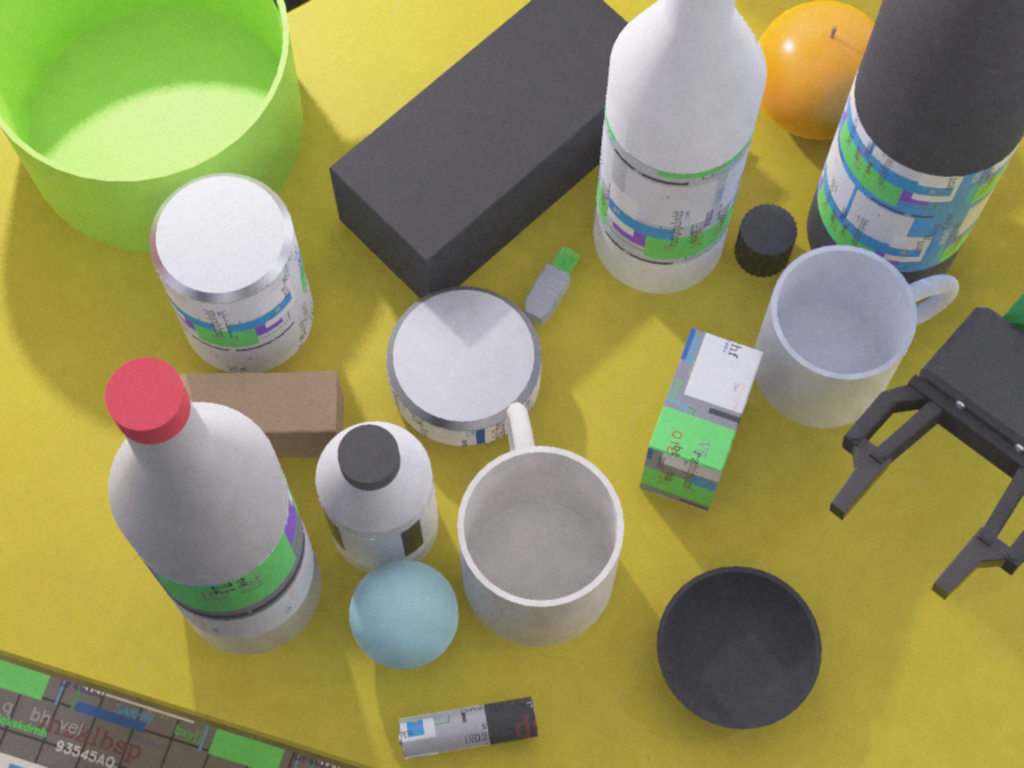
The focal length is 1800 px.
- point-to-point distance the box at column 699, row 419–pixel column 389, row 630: 7.6in.
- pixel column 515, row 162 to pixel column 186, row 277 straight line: 7.6in.
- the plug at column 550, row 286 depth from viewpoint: 40.1in.
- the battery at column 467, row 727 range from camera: 36.4in.
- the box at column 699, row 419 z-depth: 36.5in.
